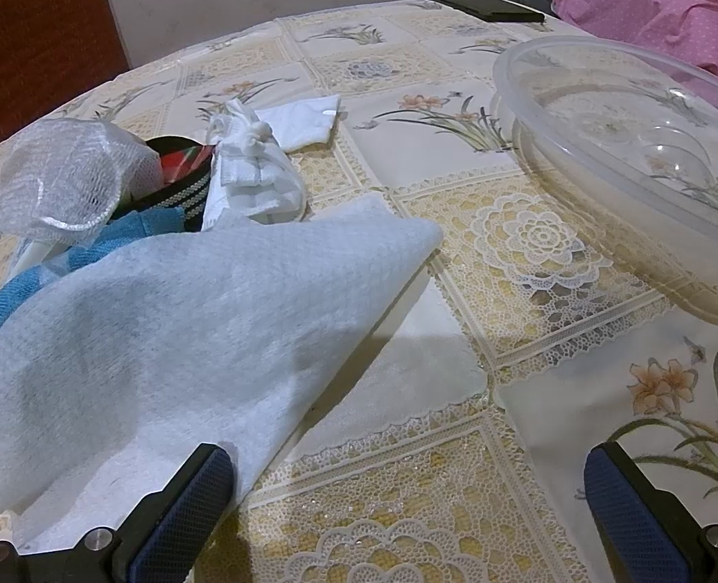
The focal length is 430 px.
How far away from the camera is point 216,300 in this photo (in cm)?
12.0

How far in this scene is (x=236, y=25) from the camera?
1.441 metres

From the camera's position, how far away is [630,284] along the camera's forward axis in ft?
0.459

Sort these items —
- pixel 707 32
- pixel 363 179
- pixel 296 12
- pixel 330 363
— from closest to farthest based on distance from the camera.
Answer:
pixel 330 363 < pixel 363 179 < pixel 707 32 < pixel 296 12

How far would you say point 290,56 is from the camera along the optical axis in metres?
0.328

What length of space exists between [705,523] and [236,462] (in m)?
0.141

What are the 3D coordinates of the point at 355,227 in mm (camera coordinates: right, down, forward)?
(-2, -23, 151)

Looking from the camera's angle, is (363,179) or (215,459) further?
(363,179)

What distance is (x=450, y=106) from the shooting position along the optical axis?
0.782ft

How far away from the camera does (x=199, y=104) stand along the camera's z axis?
0.286 m

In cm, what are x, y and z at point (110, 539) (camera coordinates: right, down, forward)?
(-5.2, 4.8, 6.5)

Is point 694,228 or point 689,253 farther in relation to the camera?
point 689,253

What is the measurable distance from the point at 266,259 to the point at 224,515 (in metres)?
0.077

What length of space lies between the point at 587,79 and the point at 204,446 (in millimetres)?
338

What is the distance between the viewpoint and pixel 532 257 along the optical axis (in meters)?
0.153

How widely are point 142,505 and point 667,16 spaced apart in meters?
1.257

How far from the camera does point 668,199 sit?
0.396 ft

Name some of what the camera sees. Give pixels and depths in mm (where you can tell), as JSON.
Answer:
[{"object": "white mesh pouch", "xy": [62, 177]}, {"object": "pale blue waffle cloth", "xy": [187, 336], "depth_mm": 117}, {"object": "white sock", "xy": [253, 170], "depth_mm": 166}]
